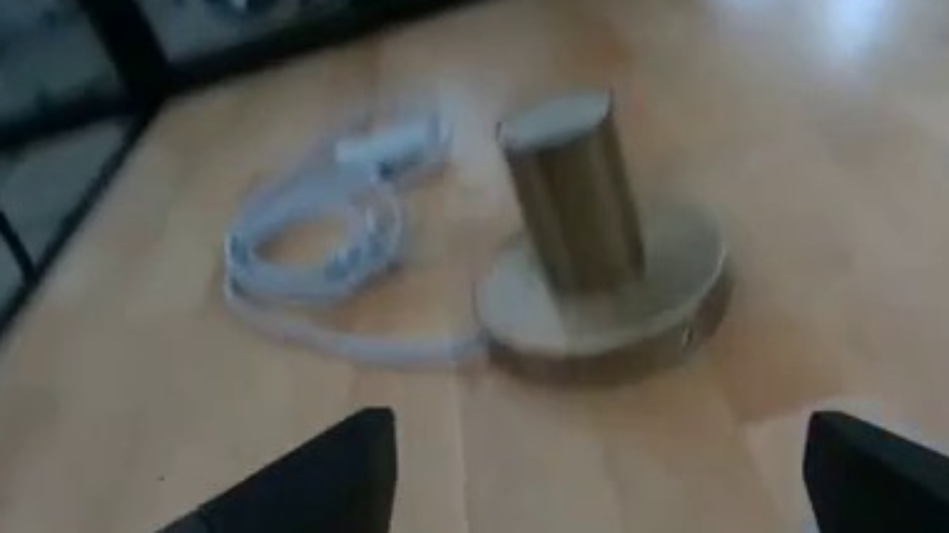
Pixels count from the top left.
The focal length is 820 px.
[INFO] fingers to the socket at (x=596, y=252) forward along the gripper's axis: 170 millimeters
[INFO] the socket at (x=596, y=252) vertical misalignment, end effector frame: down 28 millimeters
